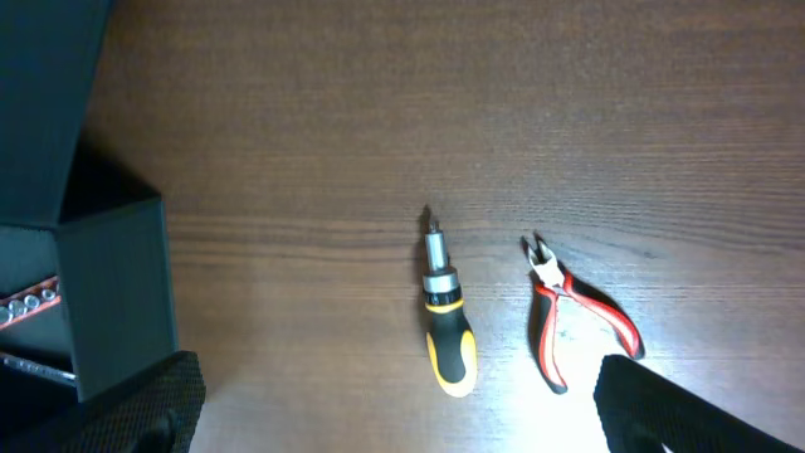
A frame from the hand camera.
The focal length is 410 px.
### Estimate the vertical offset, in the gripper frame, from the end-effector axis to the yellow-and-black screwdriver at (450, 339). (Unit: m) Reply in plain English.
The TCP, moving up or down in the tool frame to center on the yellow-and-black screwdriver at (450, 339), needs to go 0.098 m down.

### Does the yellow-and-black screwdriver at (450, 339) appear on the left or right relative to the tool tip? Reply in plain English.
Relative to the end effector, the yellow-and-black screwdriver at (450, 339) falls on the right.

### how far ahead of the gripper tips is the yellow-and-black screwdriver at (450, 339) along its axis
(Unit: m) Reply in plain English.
The approach depth from the fingertips to the yellow-and-black screwdriver at (450, 339) is about 0.129 m.

